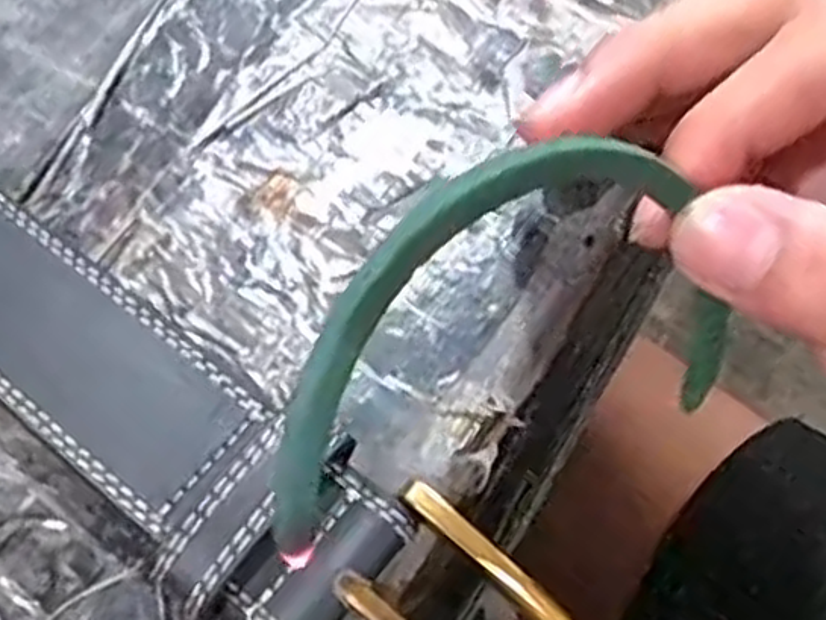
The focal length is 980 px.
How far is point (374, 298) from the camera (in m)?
0.153
